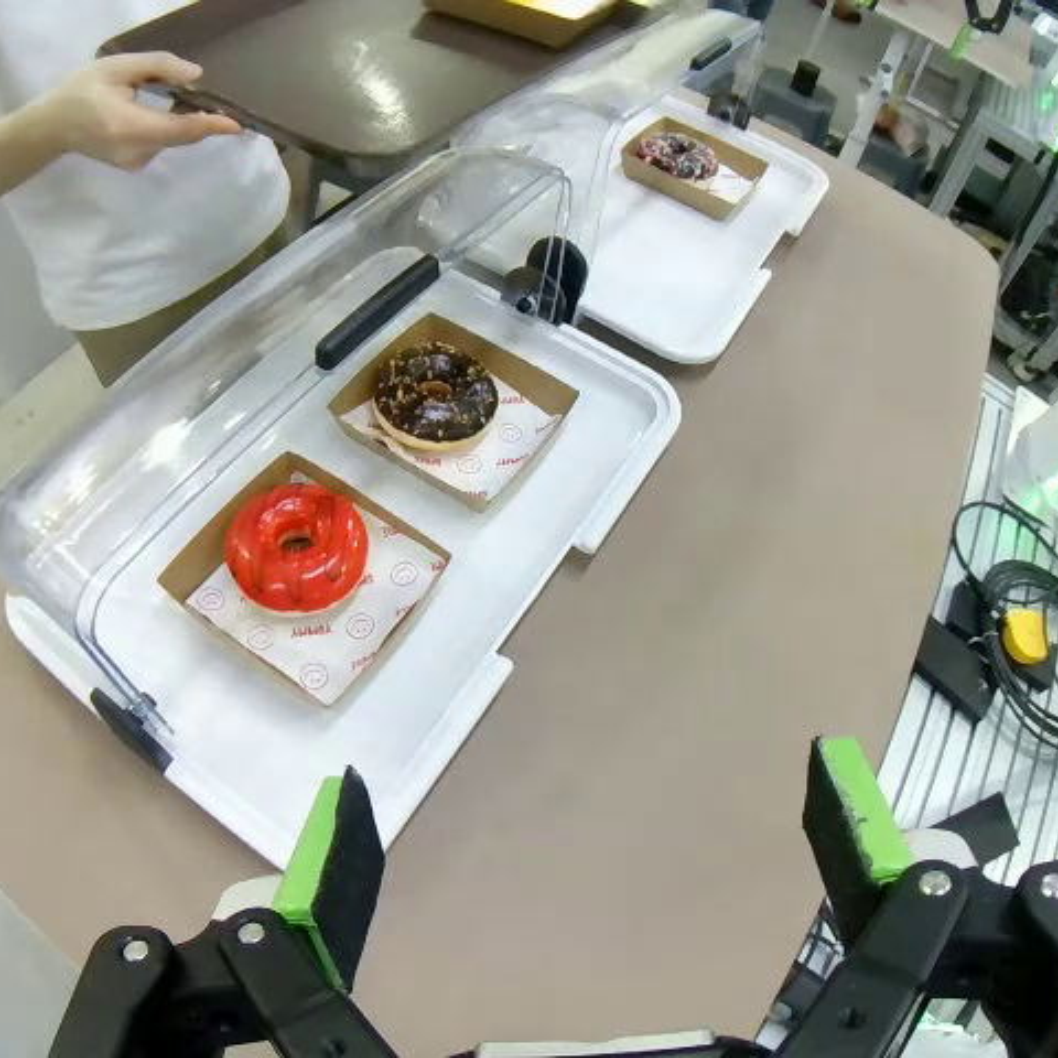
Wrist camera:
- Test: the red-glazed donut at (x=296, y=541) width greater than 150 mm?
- nope
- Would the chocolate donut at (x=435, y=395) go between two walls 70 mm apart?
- nope
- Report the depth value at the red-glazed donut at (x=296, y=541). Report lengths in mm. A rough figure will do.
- ~498 mm
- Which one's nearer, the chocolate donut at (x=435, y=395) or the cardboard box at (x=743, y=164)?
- the chocolate donut
